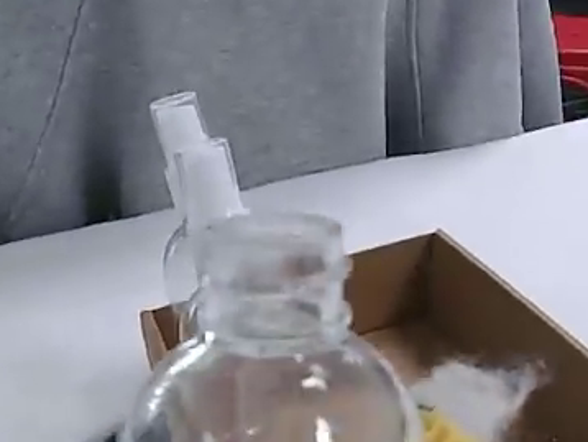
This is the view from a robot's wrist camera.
100 cm: is the point at (386, 117) farther than that from the camera? True or false?
Answer: false
Between the point at (386, 117) and the point at (82, 257), how far is it in centimeters? Leave out the unit.
Answer: 24.6
depth of the point at (547, 331)
Measure in centimeters. Leave out the unit.
Answer: 30.5
From the camera, how far is the point at (74, 36) in centimeters? Leave out the unit.
Answer: 44.1
Camera-to-point at (48, 283) range in centimeters? Leave out the unit.
Answer: 44.9
Are the camera and the point at (82, 257) separated by more than 100 cm? True or false?
Answer: false
For the log: distance between the point at (74, 36) and the point at (69, 79) in centimeters? Leave out the unit.
Answer: 2.7
